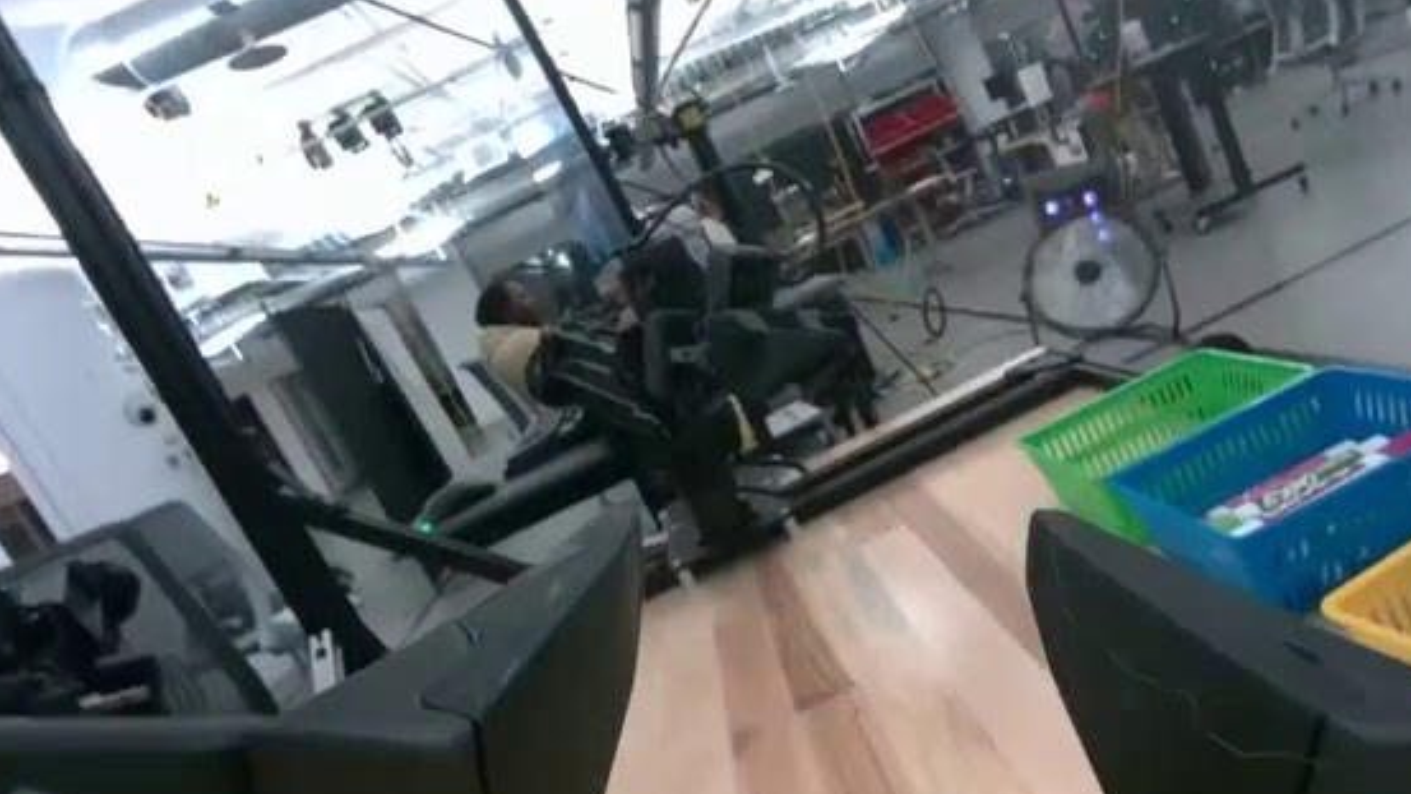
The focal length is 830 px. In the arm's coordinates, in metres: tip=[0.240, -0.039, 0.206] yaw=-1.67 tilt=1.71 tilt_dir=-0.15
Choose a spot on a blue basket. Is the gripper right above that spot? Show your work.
Blue basket: at (1305, 555)
Where the gripper would land: below the image
Offset right in the image ≈ 0.180 m
Offset up in the image ≈ 0.248 m
Image right, in the arm's axes = (cos(yaw), sin(yaw)) = (cos(-1.67), sin(-1.67)) = (-0.099, -0.995)
Image up, in the arm's axes = (-sin(yaw), cos(yaw)) = (0.995, -0.099)
Move = offset right * image right + offset up * image up = 0.180 * (-0.099, -0.995) + 0.248 * (0.995, -0.099) = (0.229, -0.204) m
Goal = tip + move = (0.240, -0.039) + (0.229, -0.204) = (0.469, -0.243) m
Distance to move = sqrt(0.229^2 + (-0.204)^2) = 0.307 m
Lined up (within 0.02 m)? 0.307 >= 0.02, so no
